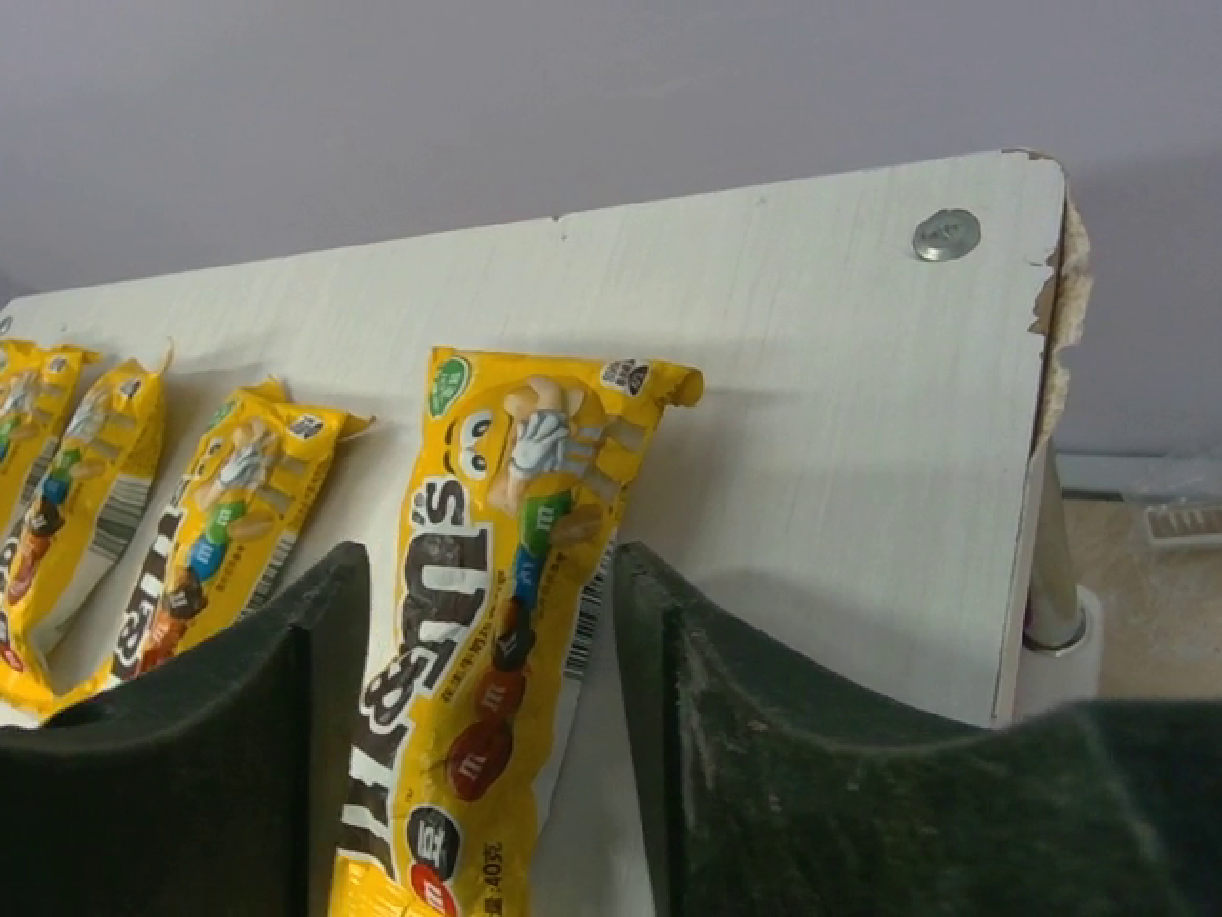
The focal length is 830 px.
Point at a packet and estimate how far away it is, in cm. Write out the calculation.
Position in the image: (71, 533)
Edge pixels: (28, 507), (121, 551)
Size in pixels = √((121 − 28)² + (551 − 507)²) = 103 px
Real size ≈ 3.1 cm
Depth = focal length × real size ÷ size in pixels = 830 × 3.1 ÷ 103 = 25.0 cm
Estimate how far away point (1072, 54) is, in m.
0.258
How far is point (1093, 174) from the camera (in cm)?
29.7
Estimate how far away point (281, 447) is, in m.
0.217
